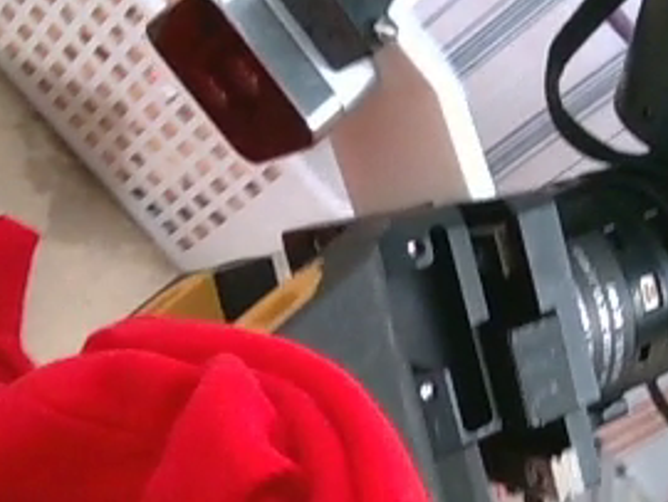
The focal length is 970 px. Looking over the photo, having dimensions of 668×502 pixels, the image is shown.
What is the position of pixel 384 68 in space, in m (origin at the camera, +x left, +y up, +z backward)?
(-0.011, 0.039, -0.206)

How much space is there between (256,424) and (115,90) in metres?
0.354

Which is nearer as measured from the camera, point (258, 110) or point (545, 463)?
point (545, 463)

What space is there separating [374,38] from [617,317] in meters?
0.080

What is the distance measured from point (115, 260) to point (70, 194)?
0.121ft

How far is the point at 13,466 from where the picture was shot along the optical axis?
105 millimetres

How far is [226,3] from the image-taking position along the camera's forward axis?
19.3cm

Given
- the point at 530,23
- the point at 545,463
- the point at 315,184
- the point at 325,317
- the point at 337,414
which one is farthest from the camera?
the point at 530,23

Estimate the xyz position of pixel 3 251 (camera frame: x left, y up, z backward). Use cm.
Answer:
(11.5, 0.0, -33.8)

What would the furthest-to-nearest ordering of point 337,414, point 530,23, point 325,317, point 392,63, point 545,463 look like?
point 530,23
point 392,63
point 545,463
point 325,317
point 337,414

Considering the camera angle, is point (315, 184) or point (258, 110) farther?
point (315, 184)

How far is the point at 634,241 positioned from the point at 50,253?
0.886 ft

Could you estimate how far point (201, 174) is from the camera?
1.371ft

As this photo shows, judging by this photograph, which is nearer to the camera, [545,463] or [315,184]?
[545,463]

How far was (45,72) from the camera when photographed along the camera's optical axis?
0.429 metres

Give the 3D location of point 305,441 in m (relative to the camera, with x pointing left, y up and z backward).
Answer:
(0.002, -0.015, -0.079)

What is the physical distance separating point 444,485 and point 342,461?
0.331ft

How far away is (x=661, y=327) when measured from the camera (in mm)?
221

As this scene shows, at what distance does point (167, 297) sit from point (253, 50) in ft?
0.230

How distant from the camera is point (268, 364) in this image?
0.090m

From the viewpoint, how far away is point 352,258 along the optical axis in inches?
6.56

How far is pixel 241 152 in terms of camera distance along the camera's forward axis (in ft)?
0.732

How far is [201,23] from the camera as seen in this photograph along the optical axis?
0.201 m
